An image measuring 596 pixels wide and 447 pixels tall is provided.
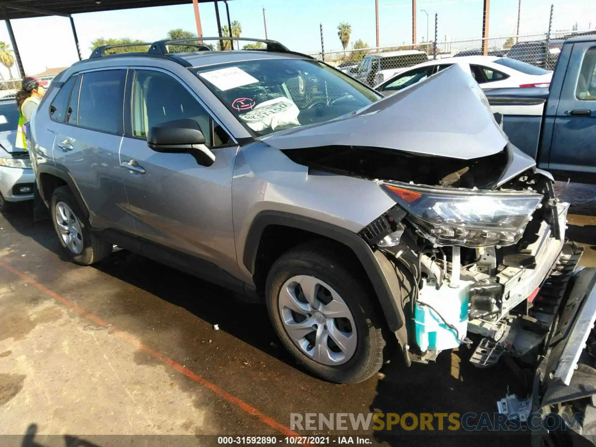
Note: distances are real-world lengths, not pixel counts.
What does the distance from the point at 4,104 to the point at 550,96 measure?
25.5 ft

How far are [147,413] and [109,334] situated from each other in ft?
3.32

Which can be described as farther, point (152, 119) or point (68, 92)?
point (68, 92)

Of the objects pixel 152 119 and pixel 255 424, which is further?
pixel 152 119

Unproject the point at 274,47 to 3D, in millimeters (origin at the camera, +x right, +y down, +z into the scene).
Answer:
(-211, -1605, 3996)

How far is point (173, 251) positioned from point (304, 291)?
125cm

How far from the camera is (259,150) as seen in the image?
248 centimetres

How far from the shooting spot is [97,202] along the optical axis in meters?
3.71

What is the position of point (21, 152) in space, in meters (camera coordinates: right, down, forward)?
(-3.91, -1.01, 6.20)

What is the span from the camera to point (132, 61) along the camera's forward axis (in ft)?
10.9

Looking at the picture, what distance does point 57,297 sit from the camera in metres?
3.95

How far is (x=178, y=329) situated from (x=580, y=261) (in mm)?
3465

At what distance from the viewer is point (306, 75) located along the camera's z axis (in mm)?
3381

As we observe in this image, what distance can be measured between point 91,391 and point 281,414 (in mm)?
1215

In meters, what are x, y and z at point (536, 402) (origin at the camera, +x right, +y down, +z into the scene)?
(1.03, 0.77, 1.90)

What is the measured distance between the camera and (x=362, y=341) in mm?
2305

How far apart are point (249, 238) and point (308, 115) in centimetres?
98

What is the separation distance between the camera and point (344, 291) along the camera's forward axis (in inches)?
87.8

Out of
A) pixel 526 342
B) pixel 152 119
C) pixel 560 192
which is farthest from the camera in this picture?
pixel 560 192

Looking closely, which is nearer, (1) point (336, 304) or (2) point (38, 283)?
(1) point (336, 304)

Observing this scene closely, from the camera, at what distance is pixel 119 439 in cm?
235

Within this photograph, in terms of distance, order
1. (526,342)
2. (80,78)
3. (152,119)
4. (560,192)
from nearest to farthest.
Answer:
(526,342) < (152,119) < (80,78) < (560,192)

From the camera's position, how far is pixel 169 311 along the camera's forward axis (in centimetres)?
358
